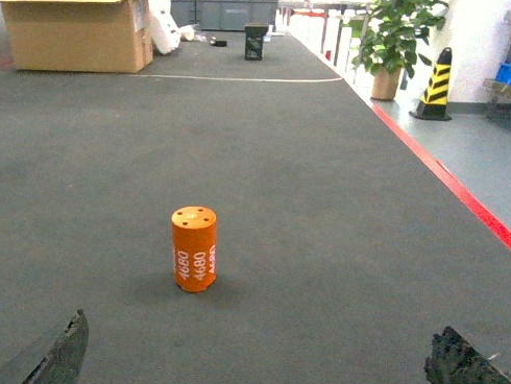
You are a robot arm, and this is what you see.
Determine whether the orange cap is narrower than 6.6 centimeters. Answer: yes
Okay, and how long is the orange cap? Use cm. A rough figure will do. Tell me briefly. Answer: I'd put the orange cap at 9 centimeters.
